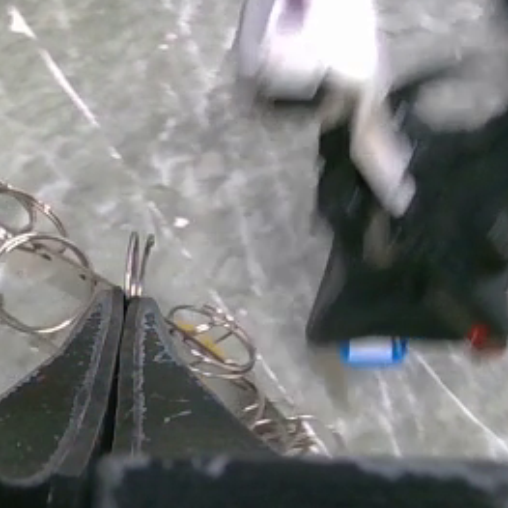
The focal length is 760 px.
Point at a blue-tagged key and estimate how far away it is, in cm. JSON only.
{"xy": [366, 352], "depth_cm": 37.7}
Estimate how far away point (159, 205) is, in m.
0.433
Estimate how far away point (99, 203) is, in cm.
42.8
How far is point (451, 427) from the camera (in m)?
0.409
